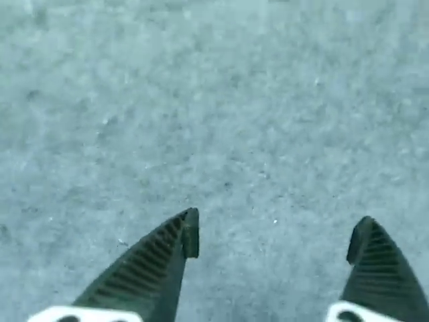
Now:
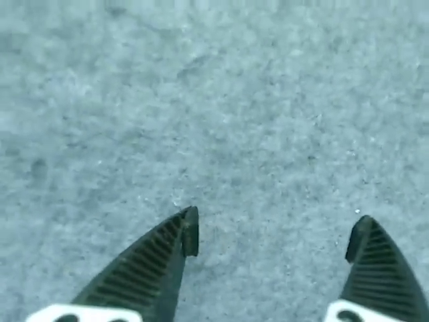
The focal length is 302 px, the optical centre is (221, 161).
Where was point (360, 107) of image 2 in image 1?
[266, 133]
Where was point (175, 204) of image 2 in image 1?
[119, 241]
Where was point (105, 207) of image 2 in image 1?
[64, 252]
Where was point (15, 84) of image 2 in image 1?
out of view
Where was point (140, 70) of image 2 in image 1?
[64, 139]
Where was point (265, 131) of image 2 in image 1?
[183, 169]
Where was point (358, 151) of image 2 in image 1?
[270, 171]
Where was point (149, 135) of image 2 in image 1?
[85, 191]
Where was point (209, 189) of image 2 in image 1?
[144, 225]
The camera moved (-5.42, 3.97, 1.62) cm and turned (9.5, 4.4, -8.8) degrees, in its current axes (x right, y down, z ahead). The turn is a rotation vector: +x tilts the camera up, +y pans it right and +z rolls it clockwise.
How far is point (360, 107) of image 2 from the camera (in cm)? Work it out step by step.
Same point in image 1: (266, 133)
Lens distortion: small
Corrected for the turn = (266, 133) rotated by (-9.5, -4.4, 8.8) degrees = (242, 188)
Disparity in x = 242 - 360 = -118 px
Pixels from centre = 242 - 221 = 21 px
Depth = (focal length · move right - pixels from centre · move ahead) / disparity = (302 · (-5.42) - 21 · 1.62) / (-118) = (-1636.84 - 34.02) / (-118) = -1670.86 / (-118) = 14.2 cm
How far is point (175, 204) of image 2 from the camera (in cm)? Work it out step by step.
Same point in image 1: (119, 241)
Lens distortion: small
Corrected for the turn = (119, 241) rotated by (-9.5, -4.4, 8.8) degrees = (69, 281)
Disparity in x = 69 - 175 = -106 px
Pixels from centre = 69 - 221 = -152 px
Depth = (focal length · move right - pixels from centre · move ahead) / disparity = (302 · (-5.42) - (-152) · 1.62) / (-106) = (-1636.84 - (-246.24)) / (-106) = -1390.6 / (-106) = 13.1 cm
